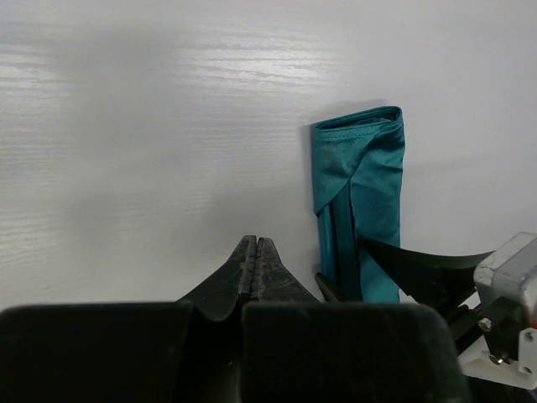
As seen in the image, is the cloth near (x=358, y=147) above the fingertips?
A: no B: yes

B

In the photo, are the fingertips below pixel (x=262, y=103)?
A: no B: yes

B

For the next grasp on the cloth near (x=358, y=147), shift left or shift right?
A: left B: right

B

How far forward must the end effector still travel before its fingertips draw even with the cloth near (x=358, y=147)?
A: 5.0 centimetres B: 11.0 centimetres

B

